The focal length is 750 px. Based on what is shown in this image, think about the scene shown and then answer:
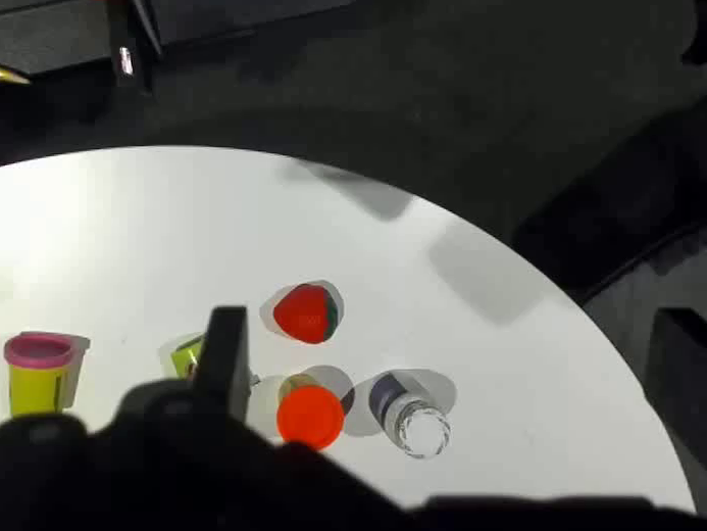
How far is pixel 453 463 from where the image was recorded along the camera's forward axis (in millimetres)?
658

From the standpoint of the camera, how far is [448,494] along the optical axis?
662mm

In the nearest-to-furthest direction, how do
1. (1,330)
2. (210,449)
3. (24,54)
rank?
(210,449) < (24,54) < (1,330)

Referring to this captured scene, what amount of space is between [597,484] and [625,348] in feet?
1.668

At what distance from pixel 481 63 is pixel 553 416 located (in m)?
0.906

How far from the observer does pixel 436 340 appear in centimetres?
63.6

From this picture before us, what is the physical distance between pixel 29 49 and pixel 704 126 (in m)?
1.357

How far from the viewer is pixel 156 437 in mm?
109

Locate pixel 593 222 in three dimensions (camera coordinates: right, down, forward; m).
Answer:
(0.468, -0.086, 1.496)

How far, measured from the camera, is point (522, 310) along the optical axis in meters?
0.647

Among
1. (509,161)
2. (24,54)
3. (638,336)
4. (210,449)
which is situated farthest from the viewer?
(509,161)

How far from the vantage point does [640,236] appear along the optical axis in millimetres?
1516

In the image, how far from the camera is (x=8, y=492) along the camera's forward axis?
0.308ft

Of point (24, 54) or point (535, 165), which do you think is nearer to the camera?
point (24, 54)

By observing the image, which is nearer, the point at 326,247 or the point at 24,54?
the point at 24,54

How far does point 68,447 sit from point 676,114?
5.174 feet

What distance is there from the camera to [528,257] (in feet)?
4.870

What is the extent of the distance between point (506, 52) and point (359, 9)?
11.52 inches

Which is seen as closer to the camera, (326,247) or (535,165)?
(326,247)

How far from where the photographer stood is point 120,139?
1250 mm

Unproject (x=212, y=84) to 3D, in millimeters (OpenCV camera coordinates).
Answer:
(-254, -327, 1324)

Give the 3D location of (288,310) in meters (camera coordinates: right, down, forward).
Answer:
(-0.051, 0.035, 0.580)

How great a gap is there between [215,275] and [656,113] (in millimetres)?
1179
